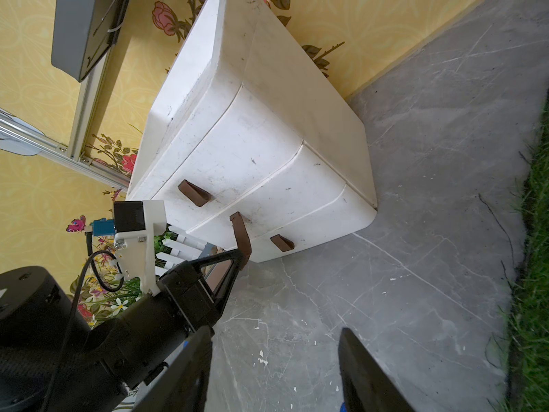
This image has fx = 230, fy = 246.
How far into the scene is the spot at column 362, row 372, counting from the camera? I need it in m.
0.071 metres

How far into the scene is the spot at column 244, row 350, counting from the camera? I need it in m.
0.376 metres

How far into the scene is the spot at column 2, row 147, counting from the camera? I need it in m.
0.623 metres

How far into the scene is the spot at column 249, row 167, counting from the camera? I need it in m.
0.244 metres

